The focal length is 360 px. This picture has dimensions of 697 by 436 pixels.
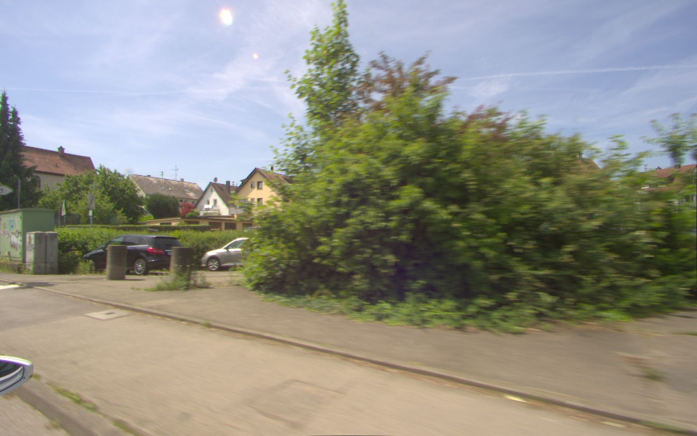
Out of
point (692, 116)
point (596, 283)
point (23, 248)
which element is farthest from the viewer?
point (23, 248)

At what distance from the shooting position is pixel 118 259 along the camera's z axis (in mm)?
10402

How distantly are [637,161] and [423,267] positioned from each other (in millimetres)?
5096

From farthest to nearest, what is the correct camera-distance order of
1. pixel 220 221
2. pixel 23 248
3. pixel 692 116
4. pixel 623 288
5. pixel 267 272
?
pixel 220 221, pixel 23 248, pixel 692 116, pixel 267 272, pixel 623 288

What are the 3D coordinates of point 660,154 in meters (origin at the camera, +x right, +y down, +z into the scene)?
(7.29, -1.57, 8.33)

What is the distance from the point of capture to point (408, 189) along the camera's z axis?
5.00m

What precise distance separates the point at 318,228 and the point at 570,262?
4053 millimetres

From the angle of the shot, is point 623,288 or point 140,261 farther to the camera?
point 140,261

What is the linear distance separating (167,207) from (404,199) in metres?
53.5

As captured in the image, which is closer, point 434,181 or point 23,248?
point 434,181

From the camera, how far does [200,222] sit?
159 feet

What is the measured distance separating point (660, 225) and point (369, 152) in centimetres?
564

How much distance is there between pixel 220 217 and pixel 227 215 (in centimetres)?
209

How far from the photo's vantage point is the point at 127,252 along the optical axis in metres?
10.7

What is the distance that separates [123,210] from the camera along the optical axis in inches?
1398

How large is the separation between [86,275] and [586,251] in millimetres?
14552

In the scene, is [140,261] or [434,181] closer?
[434,181]

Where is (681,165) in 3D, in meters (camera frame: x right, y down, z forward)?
(7.51, -1.29, 8.06)

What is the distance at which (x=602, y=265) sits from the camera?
5.31 metres

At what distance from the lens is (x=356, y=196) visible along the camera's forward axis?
6.07m

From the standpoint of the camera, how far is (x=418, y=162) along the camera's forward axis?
531cm

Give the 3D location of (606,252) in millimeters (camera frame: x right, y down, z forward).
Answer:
(4755, 500, 6574)

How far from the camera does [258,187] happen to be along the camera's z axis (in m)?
58.1
